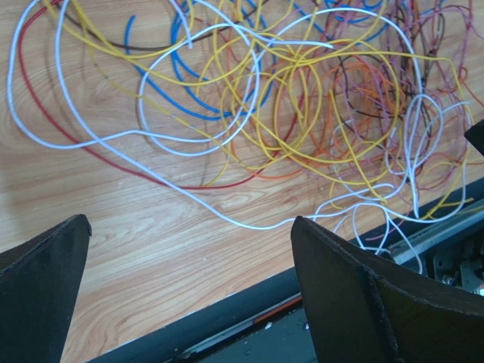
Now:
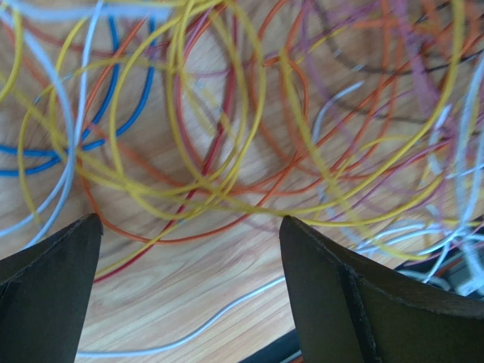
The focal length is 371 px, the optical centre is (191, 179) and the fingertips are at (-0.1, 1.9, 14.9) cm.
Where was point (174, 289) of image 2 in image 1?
[256, 209]
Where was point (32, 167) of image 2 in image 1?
[214, 117]
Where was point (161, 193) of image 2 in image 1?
[263, 148]
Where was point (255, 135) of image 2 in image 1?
[308, 132]
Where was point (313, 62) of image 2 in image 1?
[338, 103]
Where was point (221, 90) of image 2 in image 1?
[297, 105]
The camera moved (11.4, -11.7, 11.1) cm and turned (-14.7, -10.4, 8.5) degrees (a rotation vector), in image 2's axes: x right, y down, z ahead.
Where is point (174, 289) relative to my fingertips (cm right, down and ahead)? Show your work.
In image 1: (256, 209)
Lens distortion: small
With the camera's turn undone = (256, 209) rotated by (14.7, 10.4, -8.5) degrees = (327, 96)
Disparity in y = 96 - 289 = -193 px
Pixels from centre = 96 - 179 = -83 px
Depth = (focal length * move down - pixels from centre * move ahead) / disparity = (371 * (-11.7) - (-83) * 11.1) / (-193) = (-4340.7 - (-921.3)) / (-193) = -3419.4 / (-193) = 17.7 cm
Right of the camera = (x - centre x) * depth / focal length = (174 - 191) * 17.7 / 371 = -0.8 cm
Down from the camera = (y - centre y) * depth / focal length = (289 - 179) * 17.7 / 371 = 5.2 cm
Offset = (right, down, depth) - fingertips = (-0.8, 5.2, 17.7) - (-0.1, 1.9, 14.9) = (-0.7, 3.3, 2.8) cm
If I closed now, would that point be between the fingertips? no
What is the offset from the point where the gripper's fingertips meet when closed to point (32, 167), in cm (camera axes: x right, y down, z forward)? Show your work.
In image 1: (214, 117)
Lens distortion: small
With the camera's turn undone = (214, 117) rotated by (14.7, 10.4, -8.5) degrees = (270, 1)
Disparity in x = 270 - 32 = 238 px
Pixels from centre = 270 - 191 = 79 px
Depth = (focal length * move right - pixels from centre * move ahead) / disparity = (371 * 11.4 - 79 * 11.1) / 238 = (4229.4 - 876.9) / 238 = 3352.5 / 238 = 14.1 cm
Right of the camera = (x - centre x) * depth / focal length = (32 - 191) * 14.1 / 371 = -6.0 cm
Down from the camera = (y - centre y) * depth / focal length = (167 - 179) * 14.1 / 371 = -0.5 cm
Offset = (right, down, depth) - fingertips = (-6.0, -0.5, 14.1) - (-0.1, 1.9, 14.9) = (-5.9, -2.4, -0.8) cm
If I closed now, would that point be between the fingertips? no
